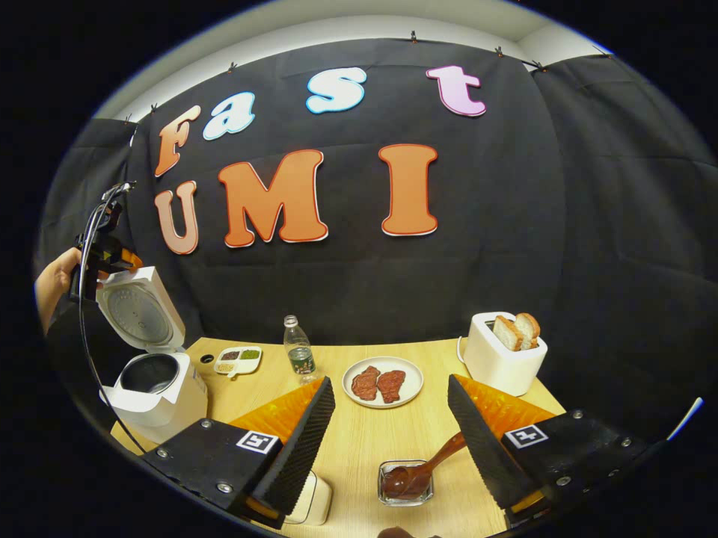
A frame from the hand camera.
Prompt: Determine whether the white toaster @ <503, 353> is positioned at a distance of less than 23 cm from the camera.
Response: No.

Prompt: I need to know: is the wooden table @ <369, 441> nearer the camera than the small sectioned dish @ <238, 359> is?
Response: Yes.

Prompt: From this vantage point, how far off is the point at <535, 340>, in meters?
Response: Approx. 0.345 m.

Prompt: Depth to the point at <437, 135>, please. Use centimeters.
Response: Approx. 55.5 cm.

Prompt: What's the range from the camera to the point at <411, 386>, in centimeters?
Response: Approx. 47.9 cm.

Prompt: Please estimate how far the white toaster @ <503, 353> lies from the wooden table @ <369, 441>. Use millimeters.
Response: Approx. 314 mm.

